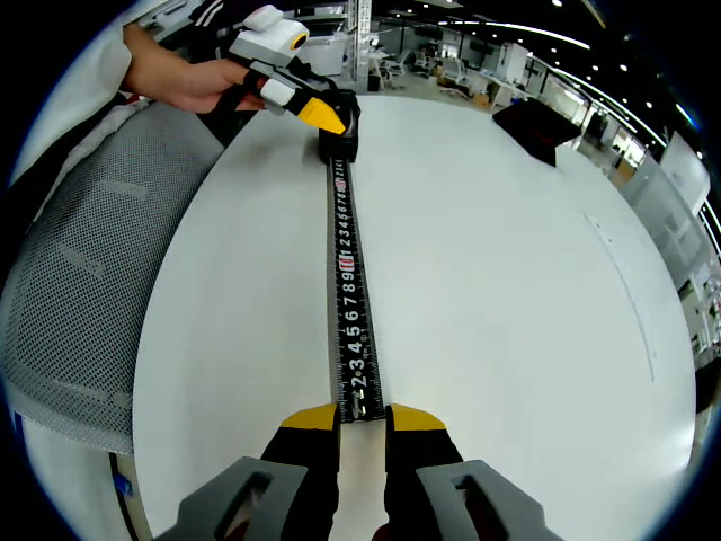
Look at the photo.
Do you think the case seen at (338, 144) or the blade seen at (350, 317) is closer to the camera? Answer: The blade.
Do you think the spot at (290, 237) or the spot at (363, 141) is closer to the camera? Answer: The spot at (290, 237).
Do you think the spot at (287, 116) or the spot at (285, 417) is closer to the camera? Answer: The spot at (285, 417).
Do you think the spot at (480, 105) or the spot at (323, 375) is closer to the camera? Answer: The spot at (323, 375).
What's the camera's distance to the spot at (267, 398)? Answer: 12.5 centimeters.
how far the blade seen at (350, 317) from the spot at (290, 237) Answer: 9.2 centimeters.
